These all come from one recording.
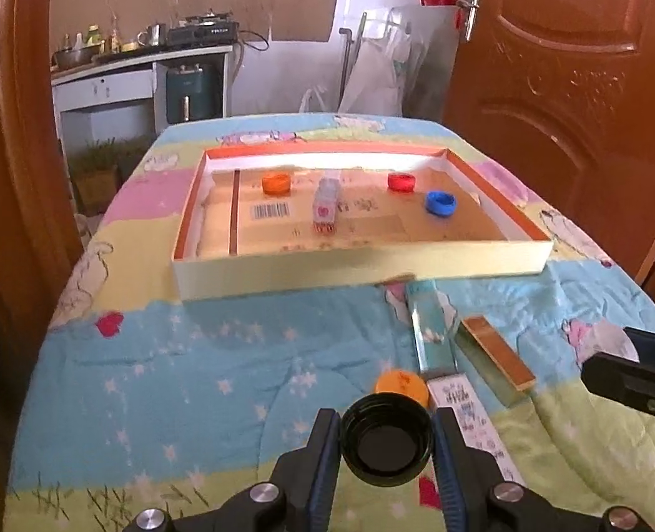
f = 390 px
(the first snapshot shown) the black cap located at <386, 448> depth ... 11.1 centimeters.
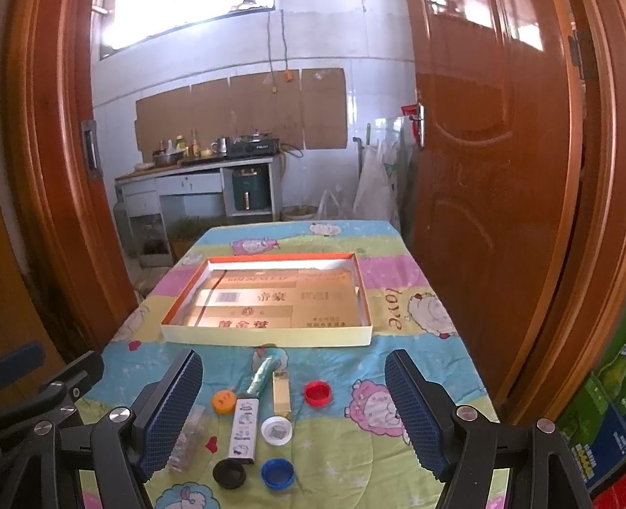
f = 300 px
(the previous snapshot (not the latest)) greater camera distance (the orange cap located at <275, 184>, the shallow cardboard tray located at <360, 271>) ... The orange cap.
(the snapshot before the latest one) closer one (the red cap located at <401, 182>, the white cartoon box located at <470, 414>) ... The white cartoon box.
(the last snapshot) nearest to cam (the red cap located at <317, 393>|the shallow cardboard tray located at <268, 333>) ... The red cap.
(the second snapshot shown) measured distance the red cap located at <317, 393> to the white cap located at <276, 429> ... 6.6 centimeters.
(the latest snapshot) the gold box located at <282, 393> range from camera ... 29.1 centimeters.
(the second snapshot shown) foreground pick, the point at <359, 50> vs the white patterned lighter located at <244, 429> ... The white patterned lighter located at <244, 429>.
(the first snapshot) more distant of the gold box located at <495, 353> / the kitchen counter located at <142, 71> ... The kitchen counter.
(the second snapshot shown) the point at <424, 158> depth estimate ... 109.9 centimeters.
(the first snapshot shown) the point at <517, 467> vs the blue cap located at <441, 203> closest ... The point at <517, 467>.
